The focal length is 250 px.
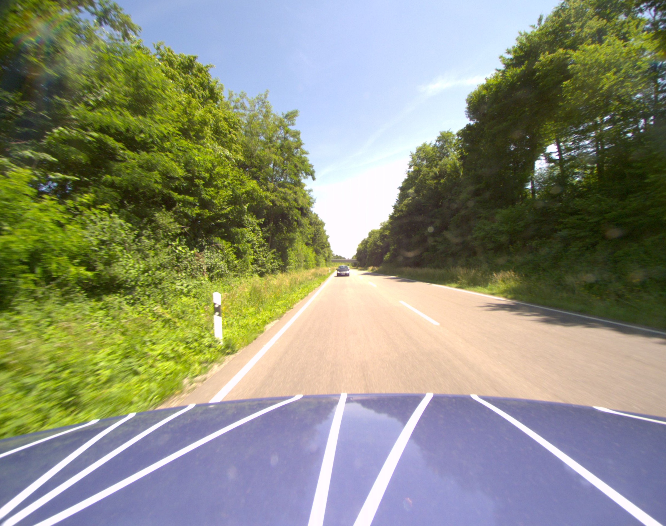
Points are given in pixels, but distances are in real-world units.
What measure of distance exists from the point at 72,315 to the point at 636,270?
17.6 metres

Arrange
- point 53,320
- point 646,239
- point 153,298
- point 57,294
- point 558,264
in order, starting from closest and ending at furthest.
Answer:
point 53,320, point 57,294, point 153,298, point 646,239, point 558,264

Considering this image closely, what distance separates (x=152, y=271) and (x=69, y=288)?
2139 mm

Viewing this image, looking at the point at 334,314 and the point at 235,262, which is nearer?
the point at 334,314

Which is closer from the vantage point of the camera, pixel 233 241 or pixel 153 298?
pixel 153 298

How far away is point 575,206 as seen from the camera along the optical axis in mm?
12682

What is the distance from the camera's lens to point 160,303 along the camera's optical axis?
790cm

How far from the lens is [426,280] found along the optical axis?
846 inches

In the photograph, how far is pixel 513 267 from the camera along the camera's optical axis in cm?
1537

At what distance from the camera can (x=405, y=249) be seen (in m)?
41.6

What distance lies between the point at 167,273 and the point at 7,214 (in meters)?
4.27

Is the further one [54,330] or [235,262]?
[235,262]

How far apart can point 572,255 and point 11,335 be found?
60.1ft

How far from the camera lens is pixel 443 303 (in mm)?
9769

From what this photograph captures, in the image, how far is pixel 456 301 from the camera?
10154 mm

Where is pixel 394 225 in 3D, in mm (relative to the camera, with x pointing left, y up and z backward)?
(-10901, 6626, -44279)

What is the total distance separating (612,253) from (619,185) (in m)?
3.61

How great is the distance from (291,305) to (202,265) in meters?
4.35

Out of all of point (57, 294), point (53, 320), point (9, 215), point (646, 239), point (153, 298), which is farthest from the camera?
point (646, 239)

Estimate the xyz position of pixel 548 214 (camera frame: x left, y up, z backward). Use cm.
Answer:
(-1307, 293, -1479)

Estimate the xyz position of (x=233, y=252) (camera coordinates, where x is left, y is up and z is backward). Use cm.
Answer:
(566, 58, -1482)

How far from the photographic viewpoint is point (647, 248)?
884 centimetres

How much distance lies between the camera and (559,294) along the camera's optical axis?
1045cm
